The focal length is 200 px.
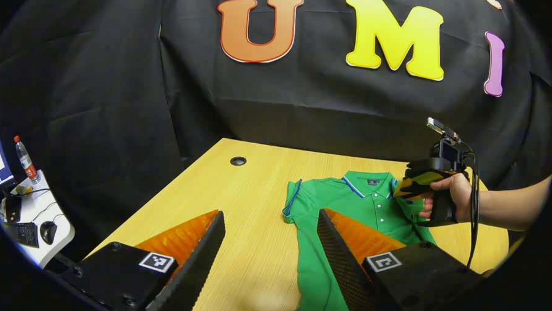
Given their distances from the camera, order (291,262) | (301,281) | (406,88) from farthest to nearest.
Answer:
(406,88) > (291,262) > (301,281)

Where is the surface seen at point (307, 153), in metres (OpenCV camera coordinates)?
(0.109, -0.005, 0.664)

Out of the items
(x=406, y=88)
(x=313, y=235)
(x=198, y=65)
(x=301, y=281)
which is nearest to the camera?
(x=301, y=281)

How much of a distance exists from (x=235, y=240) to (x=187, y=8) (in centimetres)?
80.7

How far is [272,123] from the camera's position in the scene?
26.63 inches

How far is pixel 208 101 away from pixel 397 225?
73.4 centimetres

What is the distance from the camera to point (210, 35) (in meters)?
0.537

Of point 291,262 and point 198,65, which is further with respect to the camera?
point 198,65

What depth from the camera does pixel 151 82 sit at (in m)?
0.535

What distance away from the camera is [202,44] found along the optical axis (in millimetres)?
547

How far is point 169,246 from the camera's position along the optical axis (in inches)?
3.58

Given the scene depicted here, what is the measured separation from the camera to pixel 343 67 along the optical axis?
510 mm

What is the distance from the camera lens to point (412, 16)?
0.337 m

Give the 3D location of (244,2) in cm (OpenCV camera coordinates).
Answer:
(-10.5, -56.7, 45.3)

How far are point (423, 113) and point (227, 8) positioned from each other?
778 mm

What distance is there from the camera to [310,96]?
23.07 inches

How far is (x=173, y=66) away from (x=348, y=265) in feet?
2.524

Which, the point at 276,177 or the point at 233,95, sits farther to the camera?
the point at 233,95

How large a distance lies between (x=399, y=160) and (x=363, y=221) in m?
0.384

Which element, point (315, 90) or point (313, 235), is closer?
point (313, 235)

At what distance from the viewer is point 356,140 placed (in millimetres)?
626

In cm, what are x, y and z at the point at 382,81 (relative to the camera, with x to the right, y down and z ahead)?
(32.5, -24.6, 49.4)

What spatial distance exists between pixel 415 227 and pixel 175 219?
53.8cm
